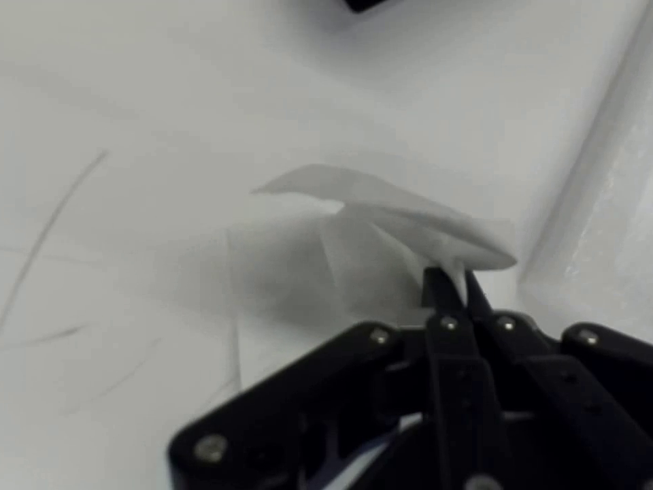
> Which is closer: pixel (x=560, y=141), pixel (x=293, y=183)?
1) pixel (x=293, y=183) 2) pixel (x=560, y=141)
1
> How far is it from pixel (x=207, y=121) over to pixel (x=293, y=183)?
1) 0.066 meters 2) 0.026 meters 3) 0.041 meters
3
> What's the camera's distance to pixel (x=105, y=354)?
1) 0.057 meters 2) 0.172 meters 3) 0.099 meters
2
